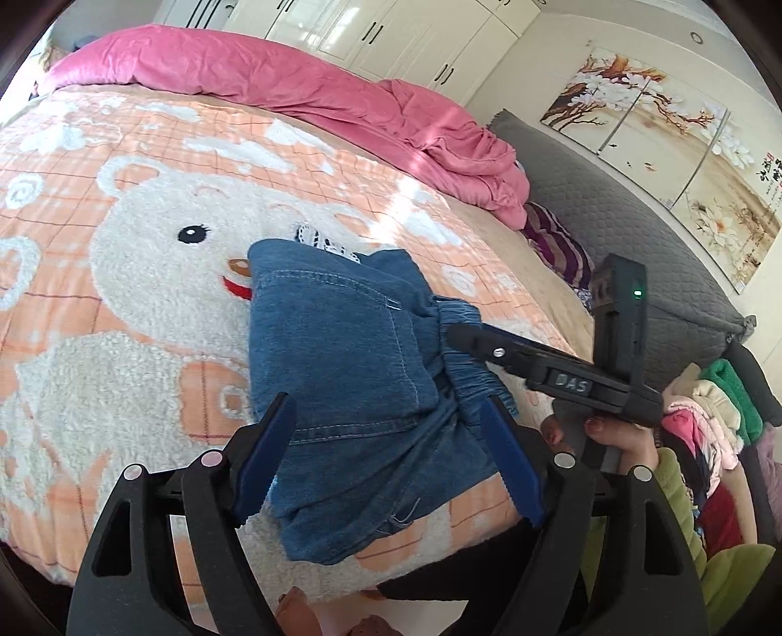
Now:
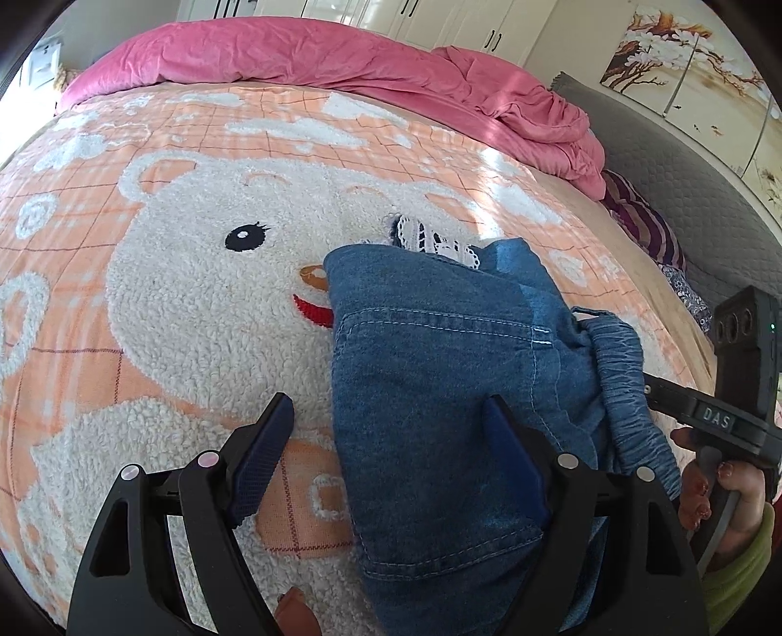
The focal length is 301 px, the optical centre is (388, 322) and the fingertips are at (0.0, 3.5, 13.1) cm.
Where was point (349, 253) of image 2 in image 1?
[266, 244]
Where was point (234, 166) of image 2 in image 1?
[188, 178]
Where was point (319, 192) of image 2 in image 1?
[249, 206]
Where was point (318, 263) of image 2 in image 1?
[242, 257]
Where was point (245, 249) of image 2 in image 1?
[191, 242]
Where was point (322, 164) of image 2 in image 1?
[255, 183]
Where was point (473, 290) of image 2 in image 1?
[346, 271]
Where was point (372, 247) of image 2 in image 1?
[281, 241]
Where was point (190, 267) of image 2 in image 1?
[152, 249]
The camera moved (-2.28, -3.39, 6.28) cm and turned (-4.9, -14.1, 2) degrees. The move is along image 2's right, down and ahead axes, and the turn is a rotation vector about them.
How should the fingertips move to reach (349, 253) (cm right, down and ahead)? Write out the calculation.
Same point in image 1: (266, 244)
Lens distortion: too large to triangulate
Estimated depth ≈ 13.6 cm
Right of the camera = (x − centre x) × depth ÷ focal length = (349 − 388) × 13.6 ÷ 301 = -1.8 cm
Down from the camera = (y − centre y) × depth ÷ focal length = (253 − 322) × 13.6 ÷ 301 = -3.1 cm
From the fingertips = (right, down, depth) − fingertips = (-1.8, -3.1, 13.6) − (0.0, 3.5, 13.1) = (-1.8, -6.6, 0.5) cm
Between the fingers? no
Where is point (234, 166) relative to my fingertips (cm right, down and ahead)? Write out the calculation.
Same point in image 1: (188, 178)
Lens distortion: too large to triangulate
Estimated depth ≈ 21.5 cm
Right of the camera ≈ -13.6 cm
Down from the camera ≈ -13.8 cm
From the fingertips = (right, down, depth) − fingertips = (-13.6, -13.8, 21.5) − (0.0, 3.5, 13.1) = (-13.6, -17.3, 8.4) cm
Between the fingers? no
